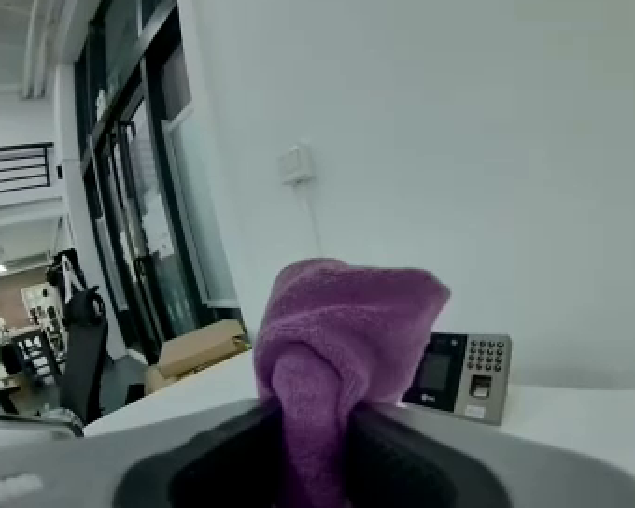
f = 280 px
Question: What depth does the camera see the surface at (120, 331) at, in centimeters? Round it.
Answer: About 344 centimeters from the camera.

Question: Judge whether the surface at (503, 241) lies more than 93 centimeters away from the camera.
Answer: no

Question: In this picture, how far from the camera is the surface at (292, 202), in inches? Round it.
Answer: I'd estimate 30 inches.

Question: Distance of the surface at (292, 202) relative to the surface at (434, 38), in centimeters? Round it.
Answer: Approximately 51 centimeters.

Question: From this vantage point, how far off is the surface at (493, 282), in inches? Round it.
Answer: Looks like 19 inches.

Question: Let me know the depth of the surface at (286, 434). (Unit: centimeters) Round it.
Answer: Close to 9 centimeters.

